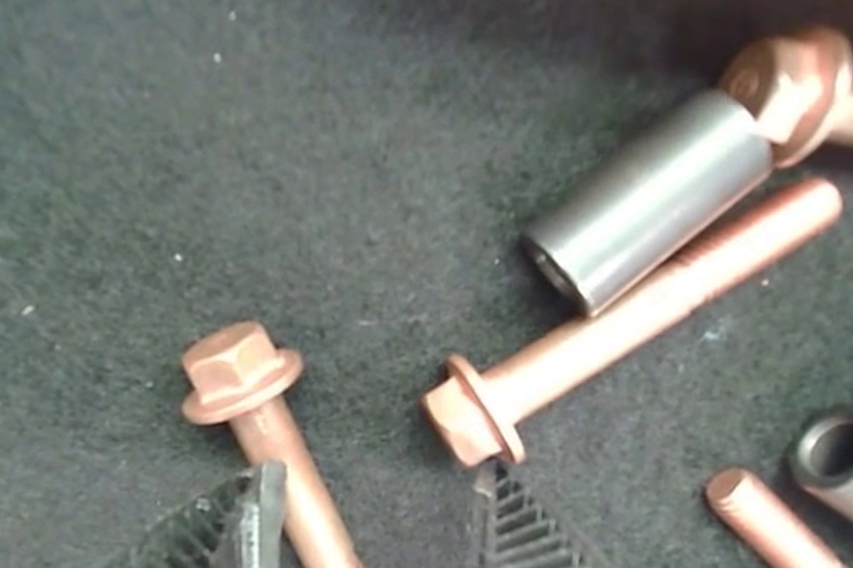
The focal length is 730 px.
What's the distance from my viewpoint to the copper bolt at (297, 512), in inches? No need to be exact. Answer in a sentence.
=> The copper bolt at (297, 512) is at a depth of 5 in.
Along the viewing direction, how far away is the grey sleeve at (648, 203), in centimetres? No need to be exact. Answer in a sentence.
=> The range from the camera to the grey sleeve at (648, 203) is 10 cm.
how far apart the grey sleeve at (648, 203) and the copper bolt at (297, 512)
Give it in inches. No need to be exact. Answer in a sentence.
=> A straight line from the grey sleeve at (648, 203) to the copper bolt at (297, 512) would be 3 in long.
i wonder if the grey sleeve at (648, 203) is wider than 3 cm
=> nope
